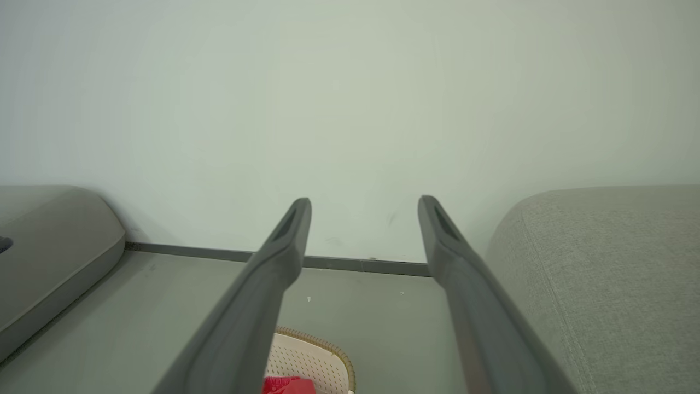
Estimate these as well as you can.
What depth would a depth sensor at the camera report for the point at 637,316? (in metres) Reply in plain English.
Answer:
Approximately 0.229m.
How much distance separates the camera from the point at 596,346? (in metres) Reply in plain English.
Answer:
The point at 596,346 sits about 0.229m away.
The point at 650,337 to the point at 596,346, how far? (in metres) Reply in plain English.
Answer:
About 0.040m, straight-line.
Quick check: how far is the point at 422,186 from the point at 621,345? (in metres) Reply in plain English.
Answer:
About 0.275m, straight-line.
Need to know the nearer one: the point at 650,337 or the point at 433,190. Reply in plain English.
Answer:
The point at 650,337 is nearer the lens.
Along the viewing direction, how far away is the point at 621,345? (in metres) Reply in plain English.
Answer:
Roughly 0.218m from the viewpoint.
